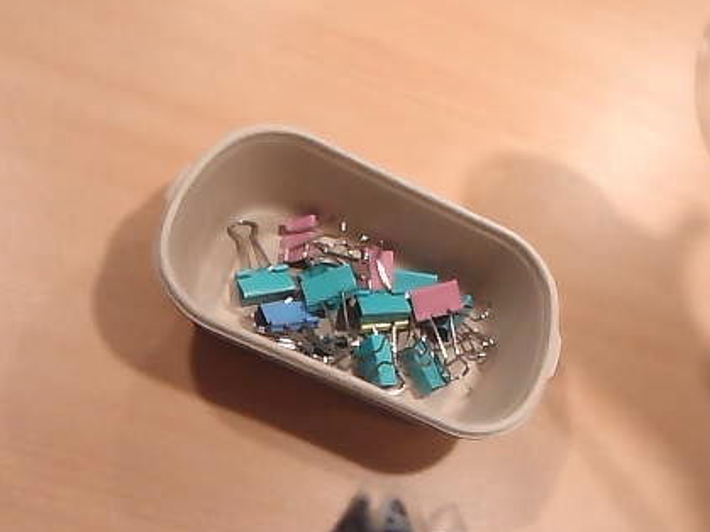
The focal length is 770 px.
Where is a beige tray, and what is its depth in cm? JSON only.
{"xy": [265, 175], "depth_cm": 38.9}
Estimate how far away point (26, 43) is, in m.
0.412
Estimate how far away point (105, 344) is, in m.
0.346
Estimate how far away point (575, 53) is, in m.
0.573
